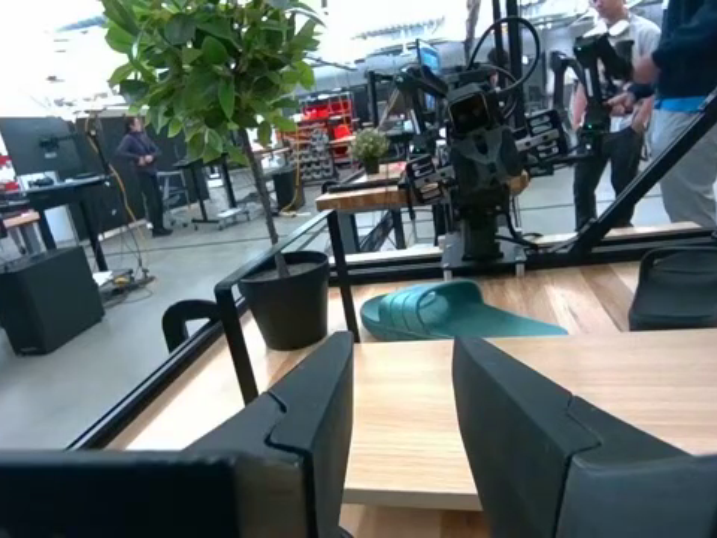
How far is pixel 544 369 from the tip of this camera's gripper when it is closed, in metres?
0.316

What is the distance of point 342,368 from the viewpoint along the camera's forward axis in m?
0.085

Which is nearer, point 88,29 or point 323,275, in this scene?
point 323,275

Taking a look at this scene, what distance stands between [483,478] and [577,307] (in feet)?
1.830

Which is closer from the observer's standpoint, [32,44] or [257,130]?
[257,130]

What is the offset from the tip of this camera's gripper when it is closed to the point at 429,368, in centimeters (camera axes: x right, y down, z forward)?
(5.0, 6.7, 31.2)

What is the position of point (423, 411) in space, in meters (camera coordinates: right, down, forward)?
(0.049, 0.107, 0.362)

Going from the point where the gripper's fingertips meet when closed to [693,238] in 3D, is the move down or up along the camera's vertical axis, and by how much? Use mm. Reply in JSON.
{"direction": "up", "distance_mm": 66}

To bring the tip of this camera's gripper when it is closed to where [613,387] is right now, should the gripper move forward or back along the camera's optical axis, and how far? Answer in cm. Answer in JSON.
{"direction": "forward", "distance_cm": 23.8}

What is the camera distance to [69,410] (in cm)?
242.9

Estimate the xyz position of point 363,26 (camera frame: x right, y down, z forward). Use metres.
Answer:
(0.045, -2.086, 4.159)

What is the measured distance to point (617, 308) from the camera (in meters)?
0.563

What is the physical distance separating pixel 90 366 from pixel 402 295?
9.588 feet

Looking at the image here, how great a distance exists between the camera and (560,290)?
2.102 ft

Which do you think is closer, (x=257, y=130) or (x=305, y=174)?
(x=257, y=130)

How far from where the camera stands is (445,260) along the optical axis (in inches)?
30.47

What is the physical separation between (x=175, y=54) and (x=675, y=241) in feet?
2.367

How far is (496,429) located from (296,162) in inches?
195.53

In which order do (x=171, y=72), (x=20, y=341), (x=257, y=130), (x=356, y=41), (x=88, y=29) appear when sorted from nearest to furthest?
(x=171, y=72)
(x=257, y=130)
(x=20, y=341)
(x=356, y=41)
(x=88, y=29)

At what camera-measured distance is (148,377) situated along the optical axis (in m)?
0.573

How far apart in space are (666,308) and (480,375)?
518mm

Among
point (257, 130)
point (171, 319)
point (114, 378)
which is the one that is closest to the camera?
point (257, 130)

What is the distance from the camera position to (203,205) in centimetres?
561.1

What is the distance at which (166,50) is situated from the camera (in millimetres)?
457

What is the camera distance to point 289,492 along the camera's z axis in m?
0.047

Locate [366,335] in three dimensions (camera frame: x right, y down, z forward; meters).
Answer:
(0.010, 0.084, 0.610)

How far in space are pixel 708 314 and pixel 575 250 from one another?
266 millimetres
